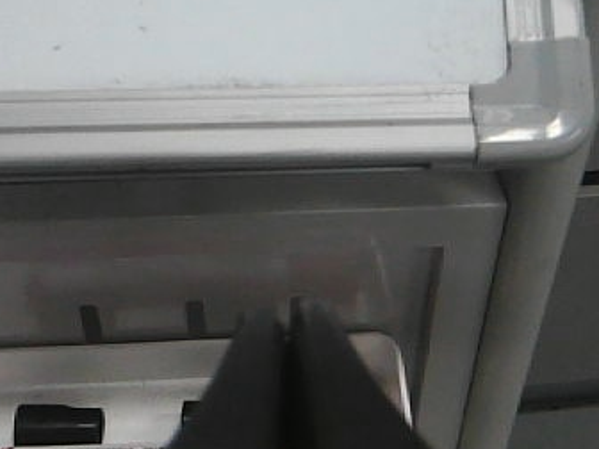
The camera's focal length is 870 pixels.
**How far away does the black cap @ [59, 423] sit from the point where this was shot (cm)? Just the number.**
33.7

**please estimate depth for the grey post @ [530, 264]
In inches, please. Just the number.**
11.9

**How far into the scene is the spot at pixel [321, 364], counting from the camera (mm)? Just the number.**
98

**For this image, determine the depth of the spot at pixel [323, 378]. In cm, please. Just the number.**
9.5

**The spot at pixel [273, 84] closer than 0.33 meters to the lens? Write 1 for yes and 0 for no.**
1

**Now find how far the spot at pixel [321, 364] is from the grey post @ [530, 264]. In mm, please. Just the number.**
217

